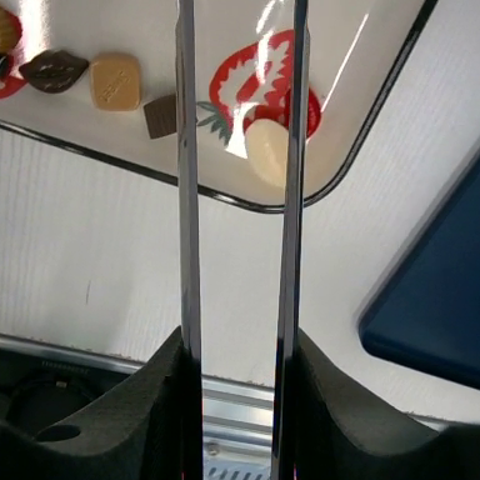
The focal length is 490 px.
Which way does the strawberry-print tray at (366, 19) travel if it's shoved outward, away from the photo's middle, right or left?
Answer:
right
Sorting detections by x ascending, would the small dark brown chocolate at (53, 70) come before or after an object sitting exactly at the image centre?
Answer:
before
